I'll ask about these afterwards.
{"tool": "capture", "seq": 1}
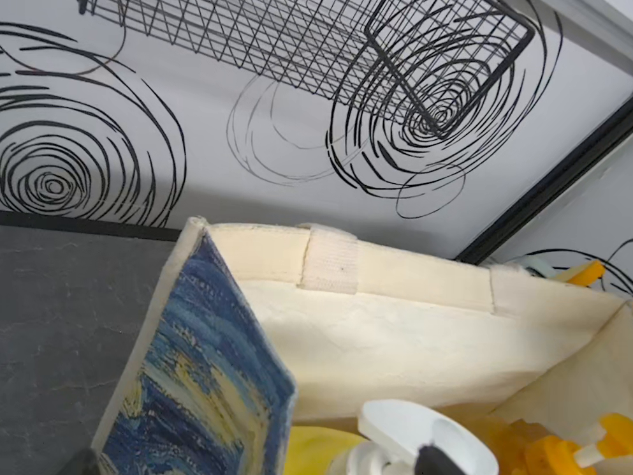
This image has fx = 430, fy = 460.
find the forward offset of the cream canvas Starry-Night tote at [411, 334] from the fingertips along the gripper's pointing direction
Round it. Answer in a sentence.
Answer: In the pointing direction, the distance still to close between the jaws and the cream canvas Starry-Night tote at [411, 334] is 15 cm.
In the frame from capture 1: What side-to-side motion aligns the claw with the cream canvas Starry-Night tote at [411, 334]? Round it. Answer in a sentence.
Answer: The side-to-side move that centers the gripper on the cream canvas Starry-Night tote at [411, 334] is 10 cm to the right.
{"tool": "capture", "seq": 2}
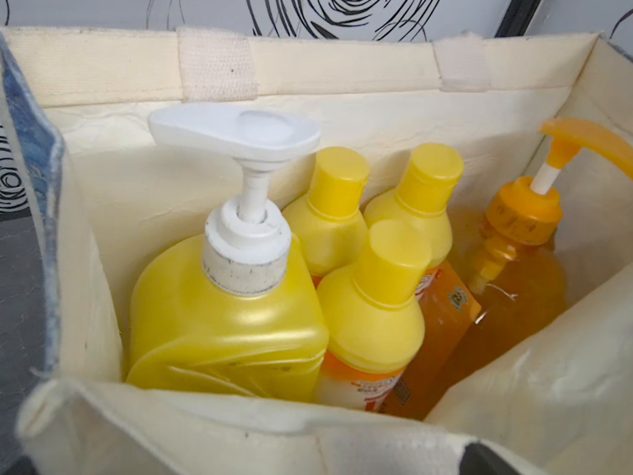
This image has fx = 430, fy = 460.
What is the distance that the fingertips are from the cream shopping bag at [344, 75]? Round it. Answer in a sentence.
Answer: The distance separating the cream shopping bag at [344, 75] from the fingertips is 20 cm.
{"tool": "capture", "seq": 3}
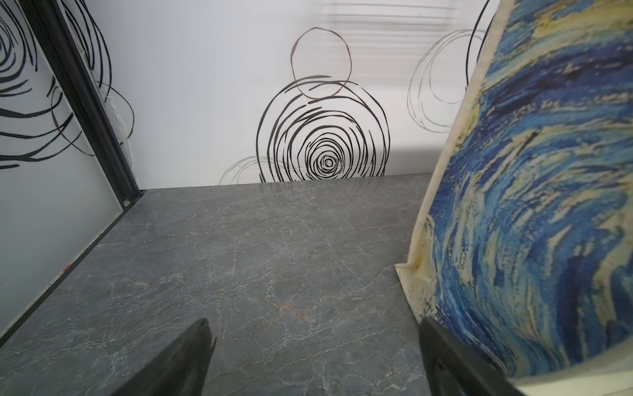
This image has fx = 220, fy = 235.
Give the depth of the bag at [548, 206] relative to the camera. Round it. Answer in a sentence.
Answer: The range from the camera to the bag at [548, 206] is 12 cm.
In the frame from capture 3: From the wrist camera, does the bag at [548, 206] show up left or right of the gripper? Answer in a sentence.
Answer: To center on the bag at [548, 206], the arm must translate right.
